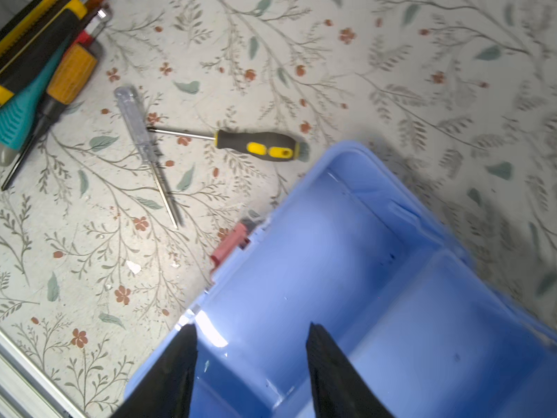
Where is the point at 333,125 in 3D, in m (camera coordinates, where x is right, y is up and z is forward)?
(0.057, 0.084, 0.258)

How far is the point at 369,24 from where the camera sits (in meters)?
0.257

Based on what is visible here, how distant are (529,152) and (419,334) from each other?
242 mm

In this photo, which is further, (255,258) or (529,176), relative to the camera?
(529,176)

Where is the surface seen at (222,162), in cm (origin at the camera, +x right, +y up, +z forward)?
(-6.1, 4.7, 24.4)

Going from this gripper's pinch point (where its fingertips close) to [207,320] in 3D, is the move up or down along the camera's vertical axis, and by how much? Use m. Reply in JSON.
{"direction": "down", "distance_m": 0.063}

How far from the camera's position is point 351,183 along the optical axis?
0.808ft

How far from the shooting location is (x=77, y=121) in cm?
22.2

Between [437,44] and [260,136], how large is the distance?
0.216m

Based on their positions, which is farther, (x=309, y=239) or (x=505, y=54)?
(x=505, y=54)

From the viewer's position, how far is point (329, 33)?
0.252 m

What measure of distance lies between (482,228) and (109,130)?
0.416 meters

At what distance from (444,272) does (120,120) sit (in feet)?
1.046

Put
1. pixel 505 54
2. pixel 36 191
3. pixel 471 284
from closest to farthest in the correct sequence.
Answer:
1. pixel 471 284
2. pixel 36 191
3. pixel 505 54

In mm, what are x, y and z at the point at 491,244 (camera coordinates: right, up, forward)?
(233, -37, 287)

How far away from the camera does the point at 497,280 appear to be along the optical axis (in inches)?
11.44

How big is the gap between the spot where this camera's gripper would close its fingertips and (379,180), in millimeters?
154

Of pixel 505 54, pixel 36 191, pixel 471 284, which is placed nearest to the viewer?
pixel 471 284

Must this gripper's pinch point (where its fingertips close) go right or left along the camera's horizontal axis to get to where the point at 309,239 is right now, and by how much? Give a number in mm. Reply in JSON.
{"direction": "right", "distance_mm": 43}

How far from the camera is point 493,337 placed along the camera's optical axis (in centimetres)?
19.7

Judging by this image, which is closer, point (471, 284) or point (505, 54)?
point (471, 284)

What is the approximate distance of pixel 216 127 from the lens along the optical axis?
24.1 centimetres

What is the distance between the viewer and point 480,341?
0.200 metres

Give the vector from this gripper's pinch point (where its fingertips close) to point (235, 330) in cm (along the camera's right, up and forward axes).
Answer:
(-3.6, -7.3, 15.5)

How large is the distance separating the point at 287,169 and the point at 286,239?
0.070 metres

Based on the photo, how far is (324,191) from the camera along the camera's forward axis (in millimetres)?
256

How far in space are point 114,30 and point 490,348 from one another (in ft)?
1.407
